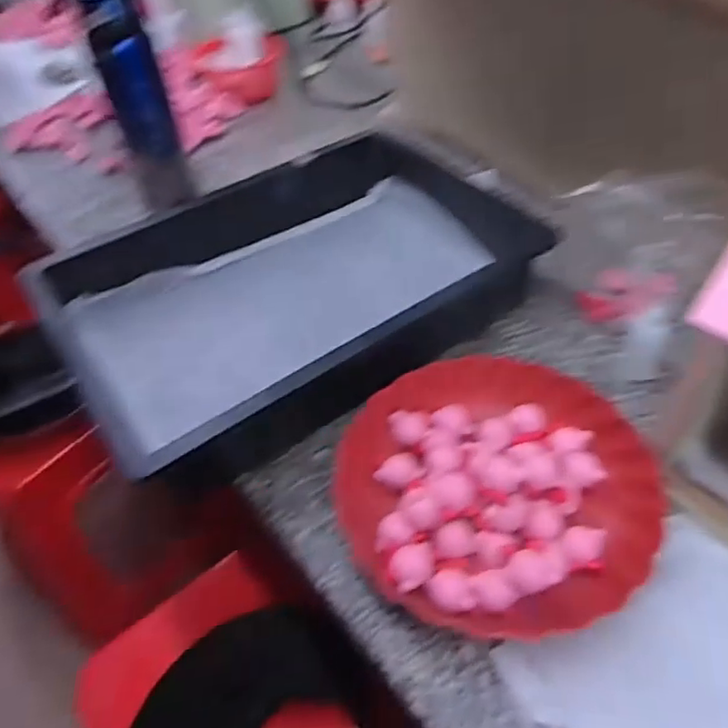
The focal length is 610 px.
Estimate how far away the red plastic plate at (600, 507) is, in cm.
47.9
